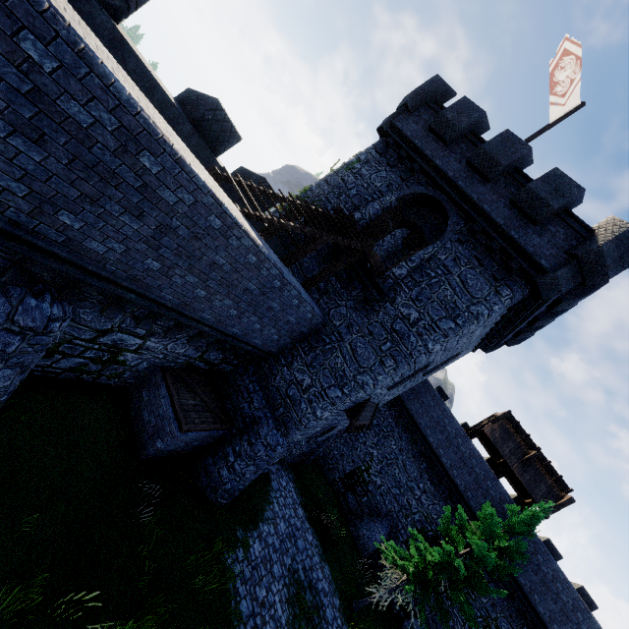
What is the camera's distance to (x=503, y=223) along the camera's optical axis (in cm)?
1184

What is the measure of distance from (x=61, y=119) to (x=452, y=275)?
1198 cm

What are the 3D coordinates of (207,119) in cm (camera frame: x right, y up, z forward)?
(-291, 533, 859)

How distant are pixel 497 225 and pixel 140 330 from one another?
1267cm

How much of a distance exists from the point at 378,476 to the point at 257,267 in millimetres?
21353

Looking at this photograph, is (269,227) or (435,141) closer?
(269,227)

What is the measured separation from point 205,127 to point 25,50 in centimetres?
609

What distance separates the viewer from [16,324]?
5.54 metres

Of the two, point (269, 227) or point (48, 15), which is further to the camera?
point (269, 227)

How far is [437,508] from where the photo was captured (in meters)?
21.8

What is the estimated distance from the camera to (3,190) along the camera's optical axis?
13.3 feet

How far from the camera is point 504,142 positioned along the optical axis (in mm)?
12266

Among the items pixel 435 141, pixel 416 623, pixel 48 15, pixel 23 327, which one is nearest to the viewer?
pixel 48 15

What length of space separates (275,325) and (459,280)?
7.24 m

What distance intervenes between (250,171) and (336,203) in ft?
15.9

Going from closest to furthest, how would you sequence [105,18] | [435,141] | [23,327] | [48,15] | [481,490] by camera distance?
1. [48,15]
2. [23,327]
3. [105,18]
4. [435,141]
5. [481,490]

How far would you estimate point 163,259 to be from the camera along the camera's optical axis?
6230 mm

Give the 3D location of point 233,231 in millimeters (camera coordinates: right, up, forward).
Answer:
(-1674, 1714, 6492)

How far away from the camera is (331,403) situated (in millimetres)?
12133

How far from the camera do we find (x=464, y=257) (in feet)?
40.5

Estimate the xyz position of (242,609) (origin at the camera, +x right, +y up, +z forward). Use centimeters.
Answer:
(-217, -886, 943)

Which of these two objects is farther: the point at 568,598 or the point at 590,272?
the point at 568,598

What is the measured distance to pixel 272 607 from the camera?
423 inches
